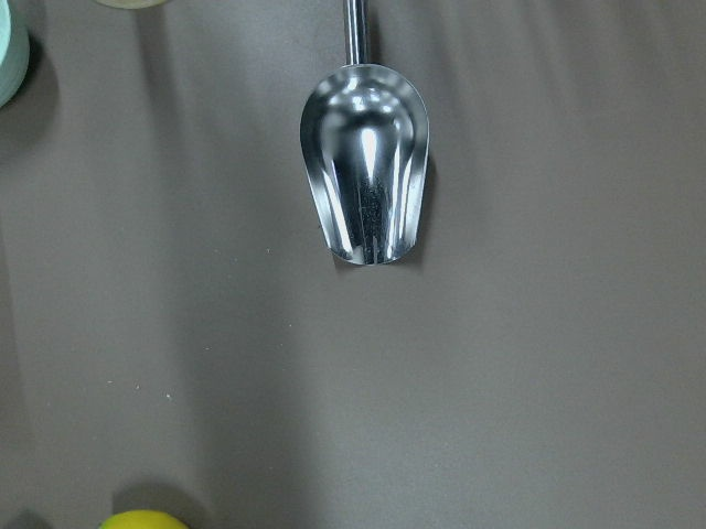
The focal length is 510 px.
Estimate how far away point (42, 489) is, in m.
0.412
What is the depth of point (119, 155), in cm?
43.1
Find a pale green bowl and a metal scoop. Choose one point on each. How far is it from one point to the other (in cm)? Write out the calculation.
Pale green bowl: pixel (13, 30), depth ≈ 39.6 cm
Metal scoop: pixel (364, 131), depth ≈ 37.9 cm
Gap in the image plane ≈ 28.7 cm
Depth gap = 39.6 − 37.9 = 1.7 cm
Total distance = √(gap in the image plane² + depth gap²) = √(28.7² + 1.7²) = 28.8 cm
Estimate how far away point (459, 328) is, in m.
0.399
